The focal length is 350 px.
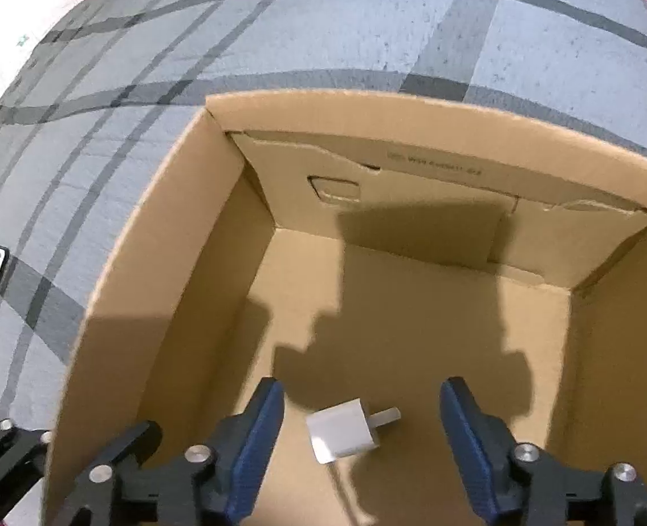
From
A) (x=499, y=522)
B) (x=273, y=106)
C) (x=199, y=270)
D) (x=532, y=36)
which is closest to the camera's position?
(x=499, y=522)

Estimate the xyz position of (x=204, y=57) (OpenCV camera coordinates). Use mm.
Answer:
(-166, -277, 397)

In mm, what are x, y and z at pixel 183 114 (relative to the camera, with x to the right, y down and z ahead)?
(-158, -166, 344)

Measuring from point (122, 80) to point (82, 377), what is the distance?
1.716 ft

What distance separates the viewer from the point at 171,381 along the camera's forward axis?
0.523 feet

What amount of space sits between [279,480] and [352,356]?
85 mm

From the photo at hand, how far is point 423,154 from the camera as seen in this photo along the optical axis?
0.435ft

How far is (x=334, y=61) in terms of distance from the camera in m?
0.319

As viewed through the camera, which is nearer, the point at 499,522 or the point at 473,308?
the point at 499,522

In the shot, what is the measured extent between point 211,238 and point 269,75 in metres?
0.248

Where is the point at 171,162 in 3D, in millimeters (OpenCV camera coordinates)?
(-67, -45, 141)

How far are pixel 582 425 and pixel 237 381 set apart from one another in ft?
0.650

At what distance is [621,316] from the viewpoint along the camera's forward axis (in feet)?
0.387

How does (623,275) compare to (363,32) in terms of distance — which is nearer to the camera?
(623,275)

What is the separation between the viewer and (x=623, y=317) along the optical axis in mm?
115

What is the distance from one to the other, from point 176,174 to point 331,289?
114 mm

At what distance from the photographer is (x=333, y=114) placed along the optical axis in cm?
13.3

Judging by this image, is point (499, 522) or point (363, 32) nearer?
point (499, 522)

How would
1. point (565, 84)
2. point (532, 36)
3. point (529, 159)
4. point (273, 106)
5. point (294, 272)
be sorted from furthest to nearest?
point (532, 36) → point (565, 84) → point (294, 272) → point (273, 106) → point (529, 159)

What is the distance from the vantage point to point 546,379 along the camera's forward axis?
16.0 centimetres

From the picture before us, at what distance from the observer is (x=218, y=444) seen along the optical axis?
0.082 m

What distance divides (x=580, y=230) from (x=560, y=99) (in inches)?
7.95

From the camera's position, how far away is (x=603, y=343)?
130 millimetres
